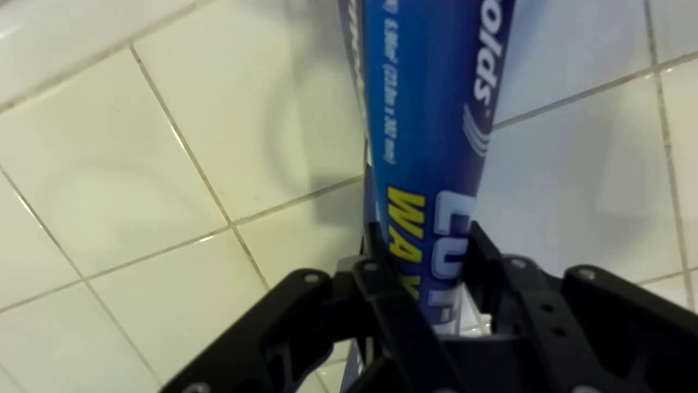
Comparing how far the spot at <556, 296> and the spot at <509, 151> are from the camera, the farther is the spot at <509, 151>.
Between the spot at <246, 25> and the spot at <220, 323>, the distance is eighteen centimetres.
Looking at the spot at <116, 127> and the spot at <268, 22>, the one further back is the spot at <116, 127>.
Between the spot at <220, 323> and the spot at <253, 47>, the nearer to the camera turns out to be the spot at <253, 47>.
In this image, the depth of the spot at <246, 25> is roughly nineteen centimetres.
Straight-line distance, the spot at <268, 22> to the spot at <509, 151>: thirteen centimetres.
